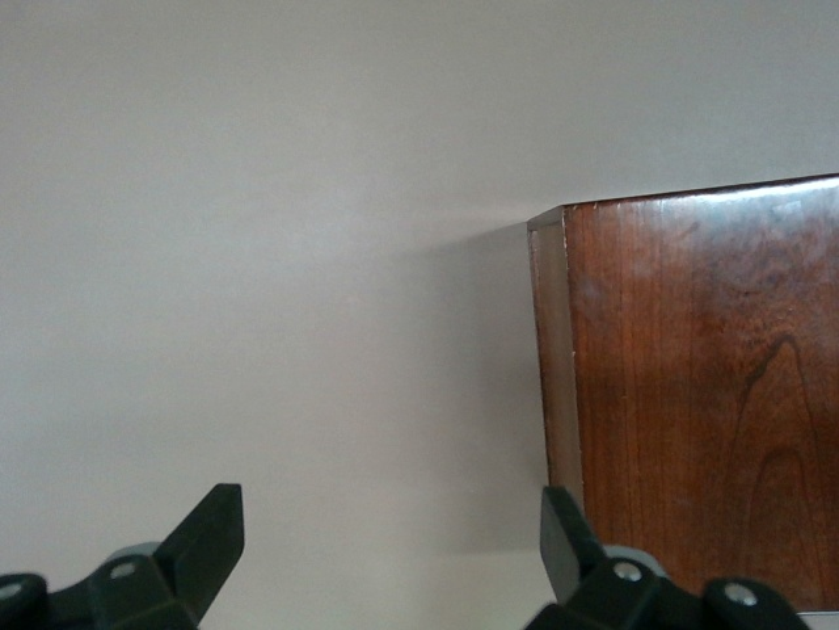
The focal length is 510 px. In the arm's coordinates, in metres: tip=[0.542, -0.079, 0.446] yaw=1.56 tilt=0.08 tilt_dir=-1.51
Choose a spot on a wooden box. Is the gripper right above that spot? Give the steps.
Wooden box: at (688, 305)
Where the gripper would land: (446, 336)
Error right in the picture ≈ 0.191 m
Error up in the picture ≈ 0.049 m
Picture right, in the arm's axes = (cos(yaw), sin(yaw)) = (cos(1.56), sin(1.56)) = (0.011, 1.000)
Picture up, in the arm's axes = (-sin(yaw), cos(yaw)) = (-1.000, 0.011)
Move = error right · picture right + error up · picture up = 0.191 · (0.011, 1.000) + 0.049 · (-1.000, 0.011) = (-0.047, 0.192) m
New position = tip + move = (0.542, -0.079) + (-0.047, 0.192) = (0.495, 0.113) m
Distance to move = √((-0.047)² + 0.192²) = 0.198 m
Lined up (within 0.02 m)? 0.198 ≥ 0.02, so no
